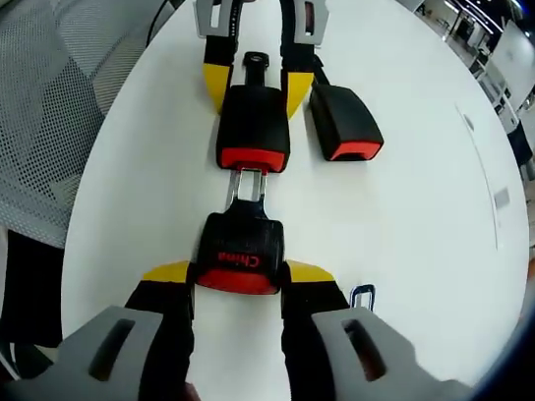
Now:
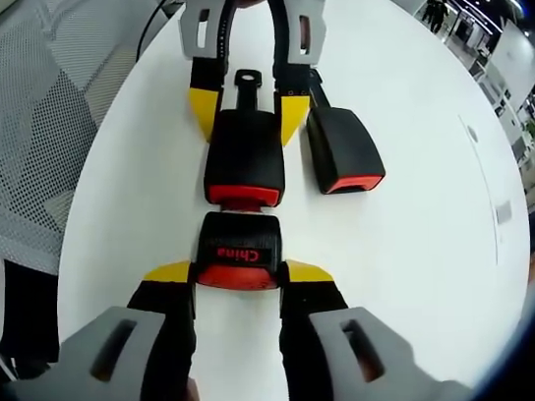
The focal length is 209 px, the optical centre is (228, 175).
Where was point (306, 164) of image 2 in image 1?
[310, 136]
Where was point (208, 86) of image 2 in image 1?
[220, 62]
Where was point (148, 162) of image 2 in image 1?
[160, 133]
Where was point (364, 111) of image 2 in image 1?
[363, 94]
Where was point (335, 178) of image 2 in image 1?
[338, 143]
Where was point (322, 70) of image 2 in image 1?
[323, 55]
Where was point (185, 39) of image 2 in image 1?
[200, 19]
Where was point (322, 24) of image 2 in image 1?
[325, 9]
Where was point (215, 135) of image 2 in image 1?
[226, 106]
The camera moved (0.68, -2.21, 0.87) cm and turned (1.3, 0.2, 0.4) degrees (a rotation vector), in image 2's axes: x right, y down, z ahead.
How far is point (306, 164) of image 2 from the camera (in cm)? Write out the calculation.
Match in image 1: (310, 136)
Lens distortion: too large to triangulate
Depth ≈ 16.3 cm
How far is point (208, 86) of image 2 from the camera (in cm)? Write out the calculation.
Match in image 1: (220, 62)
Lens distortion: too large to triangulate
Depth ≈ 13.2 cm
